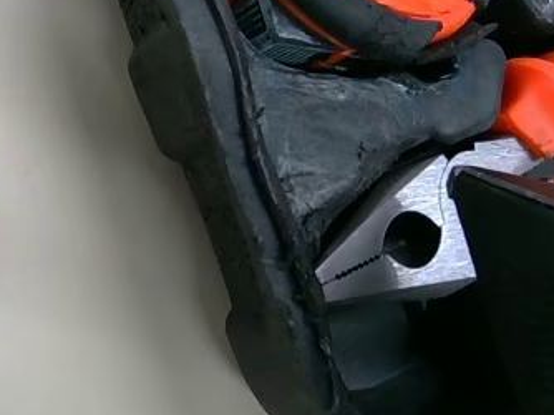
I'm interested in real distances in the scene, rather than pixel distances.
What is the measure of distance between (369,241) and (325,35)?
3.3 centimetres

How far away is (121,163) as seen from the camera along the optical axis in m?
0.111

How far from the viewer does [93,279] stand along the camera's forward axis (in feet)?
0.348

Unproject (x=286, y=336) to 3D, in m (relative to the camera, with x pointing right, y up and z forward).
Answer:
(0.001, -0.018, 0.093)

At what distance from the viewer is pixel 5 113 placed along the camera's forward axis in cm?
10.2

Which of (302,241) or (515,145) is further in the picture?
(515,145)

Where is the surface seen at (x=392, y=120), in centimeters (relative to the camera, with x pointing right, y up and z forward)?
(1.9, 1.5, 11.2)

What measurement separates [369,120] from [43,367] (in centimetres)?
6.6

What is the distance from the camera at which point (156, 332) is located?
111 mm

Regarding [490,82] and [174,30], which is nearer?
[174,30]

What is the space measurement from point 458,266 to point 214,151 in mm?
48

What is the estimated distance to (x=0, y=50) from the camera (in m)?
0.103

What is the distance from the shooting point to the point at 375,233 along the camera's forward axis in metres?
0.107

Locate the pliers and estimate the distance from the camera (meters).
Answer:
(407, 246), 0.113 meters

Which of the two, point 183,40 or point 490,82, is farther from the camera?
point 490,82

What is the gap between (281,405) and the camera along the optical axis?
0.349 feet

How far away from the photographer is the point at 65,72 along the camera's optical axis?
108mm

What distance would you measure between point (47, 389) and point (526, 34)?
11.5 centimetres
